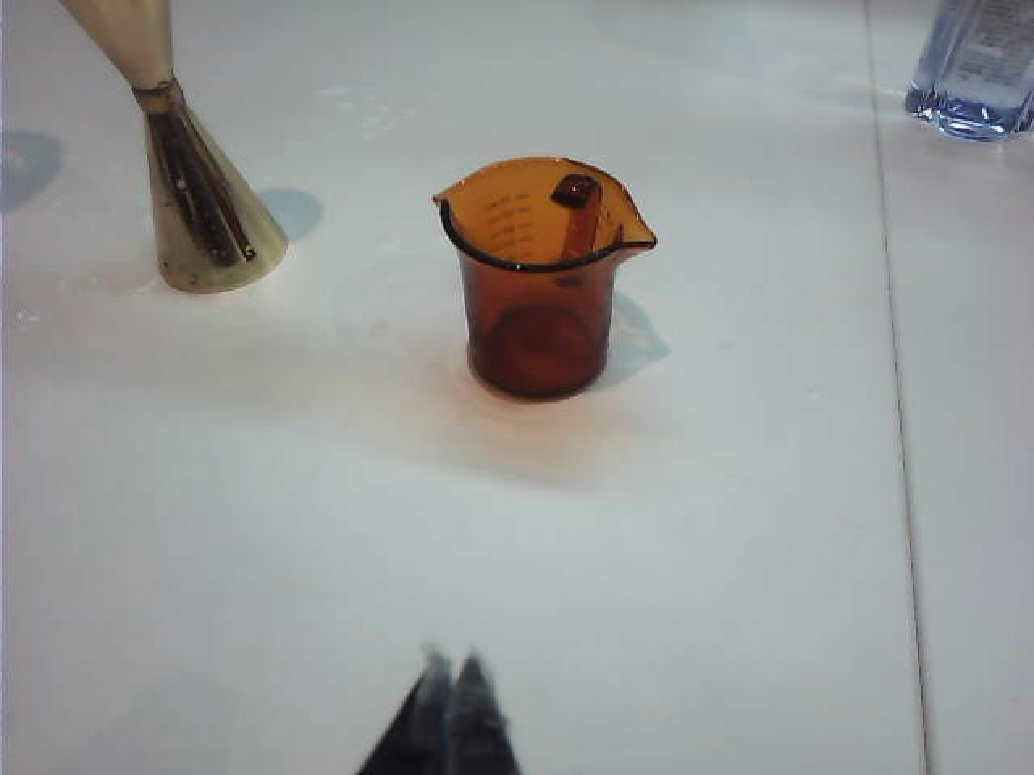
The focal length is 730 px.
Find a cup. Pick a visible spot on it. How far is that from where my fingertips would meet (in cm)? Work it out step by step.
Where the fingertips would meet: at (457, 671), depth: about 9.6 cm
Cup: at (540, 278), depth: about 21.2 cm
Forward = object depth - fingertip depth = 21.2 - 9.6 = 11.6 cm
Right of the fingertips: about 1.3 cm
Down from the fingertips: about -6.8 cm
Total distance = sqrt(forward^2 + right^2 + down^2) = sqrt(11.6^2 + 1.3^2 + (-6.8)^2) = 13.5 cm
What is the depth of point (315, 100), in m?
0.399
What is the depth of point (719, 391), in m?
0.254
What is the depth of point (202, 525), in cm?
22.1
